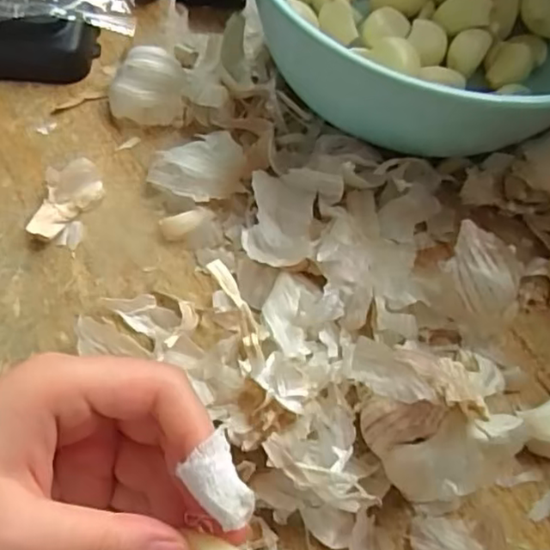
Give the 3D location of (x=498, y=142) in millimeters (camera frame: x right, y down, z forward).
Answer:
(99, -60, 289)

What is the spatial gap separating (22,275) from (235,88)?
0.451 feet

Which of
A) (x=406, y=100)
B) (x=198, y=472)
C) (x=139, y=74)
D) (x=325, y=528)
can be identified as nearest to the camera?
(x=198, y=472)

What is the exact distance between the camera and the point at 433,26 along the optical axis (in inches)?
12.39

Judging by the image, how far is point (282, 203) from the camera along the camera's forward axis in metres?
0.275

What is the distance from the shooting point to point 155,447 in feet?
0.685

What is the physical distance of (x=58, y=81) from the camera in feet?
0.992

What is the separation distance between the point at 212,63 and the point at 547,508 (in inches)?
9.93

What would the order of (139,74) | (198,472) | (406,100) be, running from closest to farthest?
(198,472) < (406,100) < (139,74)

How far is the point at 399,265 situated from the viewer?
0.273 meters

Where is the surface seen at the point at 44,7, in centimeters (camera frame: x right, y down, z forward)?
(-10.9, -12.5, 27.9)

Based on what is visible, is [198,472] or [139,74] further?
[139,74]

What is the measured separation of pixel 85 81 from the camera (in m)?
0.304

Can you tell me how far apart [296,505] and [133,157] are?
0.174 m

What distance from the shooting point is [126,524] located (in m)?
0.180

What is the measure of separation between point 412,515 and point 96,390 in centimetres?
13.4

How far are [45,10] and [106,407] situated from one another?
0.646 feet

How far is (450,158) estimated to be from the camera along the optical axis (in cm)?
29.7

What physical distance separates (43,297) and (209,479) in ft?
0.411

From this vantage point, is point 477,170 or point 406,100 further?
point 477,170

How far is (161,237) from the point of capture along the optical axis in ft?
0.909

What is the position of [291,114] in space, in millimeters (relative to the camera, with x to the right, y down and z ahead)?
(7, -78, 301)

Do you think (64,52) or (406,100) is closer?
(406,100)
